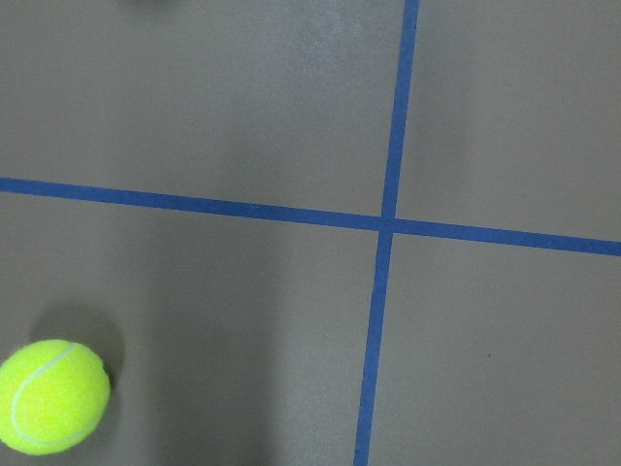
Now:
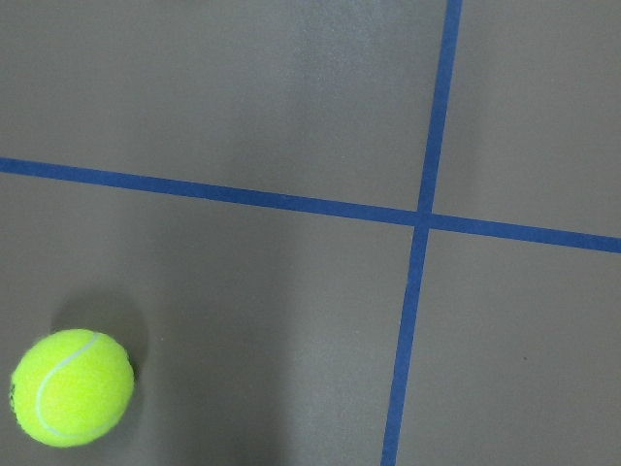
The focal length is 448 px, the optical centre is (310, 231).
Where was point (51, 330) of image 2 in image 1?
[29, 341]
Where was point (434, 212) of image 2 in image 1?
[397, 217]
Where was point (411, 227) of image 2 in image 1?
[376, 232]
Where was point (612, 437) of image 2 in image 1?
[575, 429]
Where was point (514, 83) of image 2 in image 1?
[470, 93]
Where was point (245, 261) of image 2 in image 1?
[217, 269]
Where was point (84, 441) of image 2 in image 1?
[61, 448]
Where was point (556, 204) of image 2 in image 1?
[513, 206]
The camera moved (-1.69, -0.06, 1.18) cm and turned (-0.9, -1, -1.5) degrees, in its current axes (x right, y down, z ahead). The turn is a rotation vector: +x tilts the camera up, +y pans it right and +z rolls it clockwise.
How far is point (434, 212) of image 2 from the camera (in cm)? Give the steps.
Match in image 1: (397, 217)
Lens distortion: small
Without the rotation = (397, 217) rotated by (0.9, 1, 1.5) degrees = (406, 212)
Shift in x = 406 − 434 = -28 px
Pixels from centre = 406 − 310 = 96 px
Depth = (focal length × move right − pixels from centre × move ahead) ÷ shift = (448 × (-1.69) − 96 × 1.18) ÷ (-28) = (-757.12 − 113.28) ÷ (-28) = -870.4 ÷ (-28) = 31.1 cm
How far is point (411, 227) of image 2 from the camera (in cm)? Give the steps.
Match in image 1: (376, 232)
Lens distortion: small
Without the rotation = (376, 232) rotated by (0.9, 1, 1.5) degrees = (384, 227)
Shift in x = 384 − 411 = -27 px
Pixels from centre = 384 − 310 = 74 px
Depth = (focal length × move right − pixels from centre × move ahead) ÷ shift = (448 × (-1.69) − 74 × 1.18) ÷ (-27) = (-757.12 − 87.32) ÷ (-27) = -844.44 ÷ (-27) = 31.3 cm
